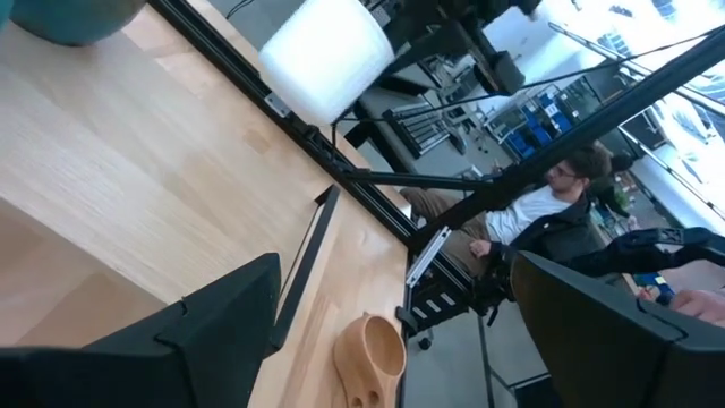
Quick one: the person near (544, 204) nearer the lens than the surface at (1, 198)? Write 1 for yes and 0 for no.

0

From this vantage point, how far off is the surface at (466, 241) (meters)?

About 1.914 meters from the camera.

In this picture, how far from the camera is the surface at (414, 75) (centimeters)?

Around 132.7 centimeters.

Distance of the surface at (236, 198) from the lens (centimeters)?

32.7 centimeters from the camera.

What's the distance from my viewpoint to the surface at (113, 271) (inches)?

8.7 inches.

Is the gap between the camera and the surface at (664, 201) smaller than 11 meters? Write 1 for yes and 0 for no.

1

